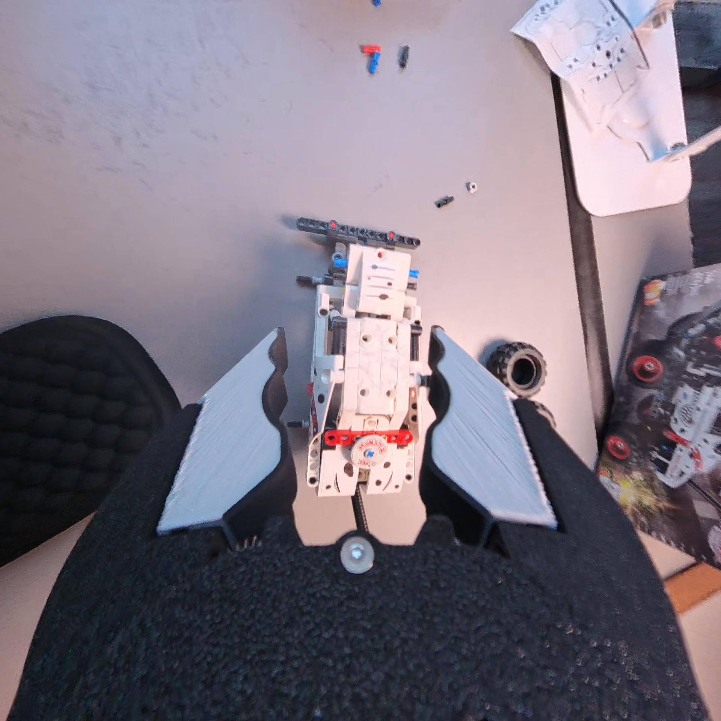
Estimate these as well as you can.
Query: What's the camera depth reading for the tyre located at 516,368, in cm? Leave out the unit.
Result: 29.8
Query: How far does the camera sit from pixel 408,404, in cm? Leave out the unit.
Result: 18.2
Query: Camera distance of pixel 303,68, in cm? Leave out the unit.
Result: 24.3
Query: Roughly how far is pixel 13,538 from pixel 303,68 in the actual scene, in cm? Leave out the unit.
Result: 39.0
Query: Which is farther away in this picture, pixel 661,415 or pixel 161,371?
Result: pixel 661,415
